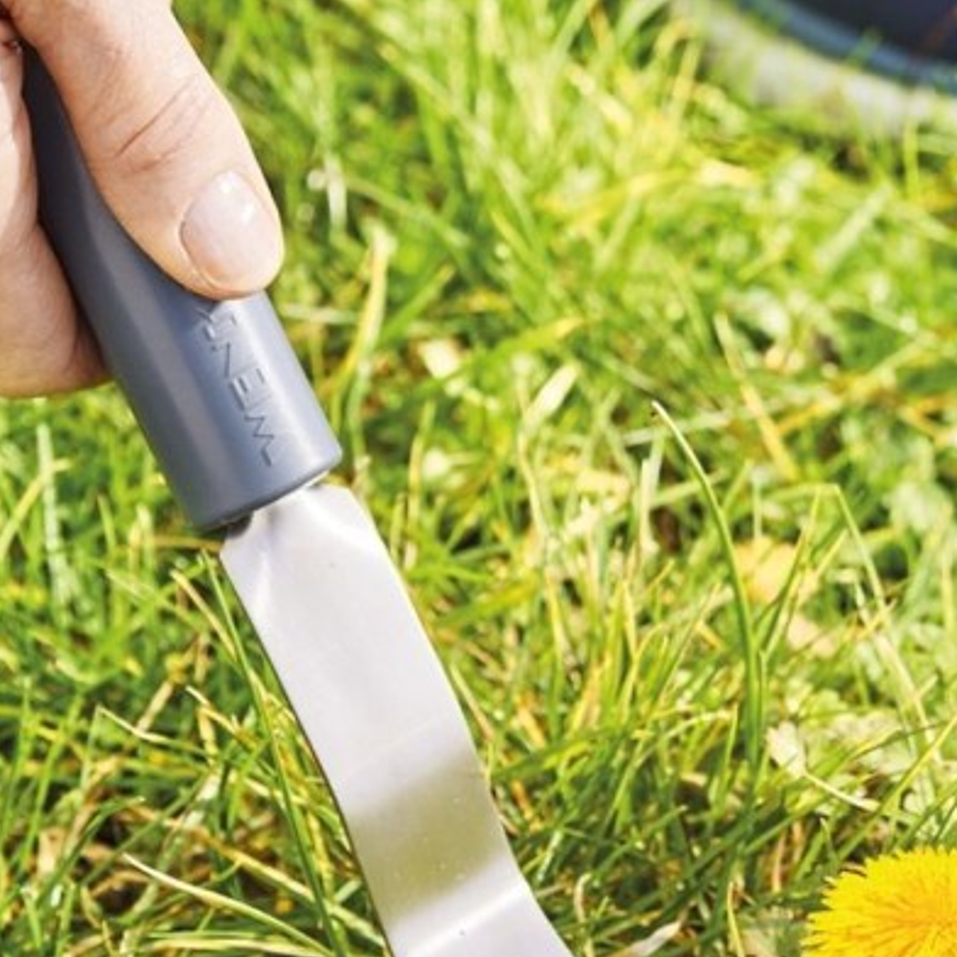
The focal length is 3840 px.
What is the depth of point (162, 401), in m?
0.538
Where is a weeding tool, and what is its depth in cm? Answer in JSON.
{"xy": [369, 716], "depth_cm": 54.5}
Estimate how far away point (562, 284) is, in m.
0.691
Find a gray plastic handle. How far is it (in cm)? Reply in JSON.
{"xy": [179, 345], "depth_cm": 53.4}
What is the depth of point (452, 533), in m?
0.653
